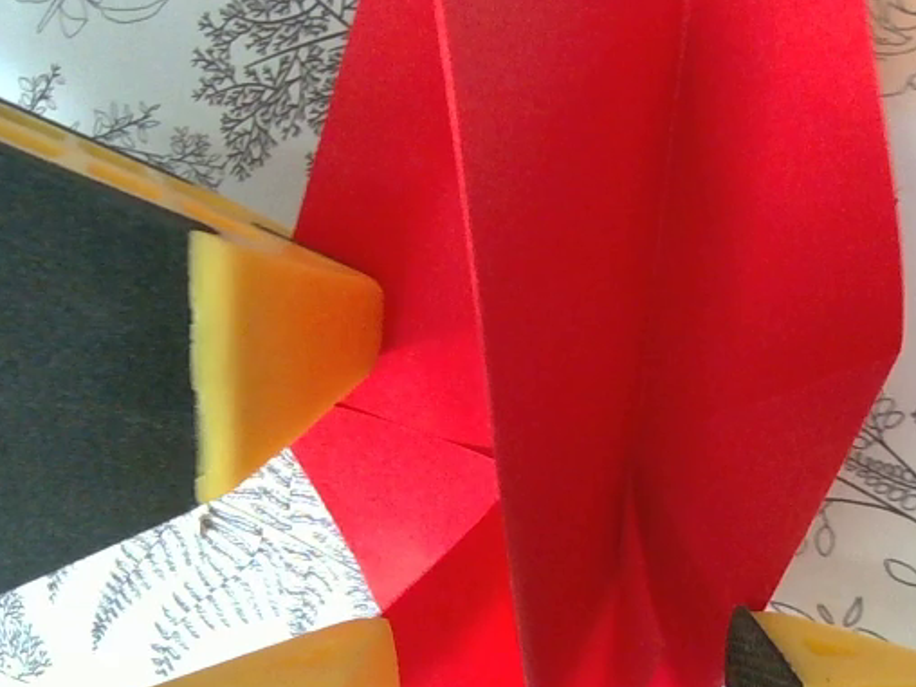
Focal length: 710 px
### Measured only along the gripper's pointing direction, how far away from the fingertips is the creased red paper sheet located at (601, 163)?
0.02 m.

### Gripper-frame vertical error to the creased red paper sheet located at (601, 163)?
Up: 0.06 m.

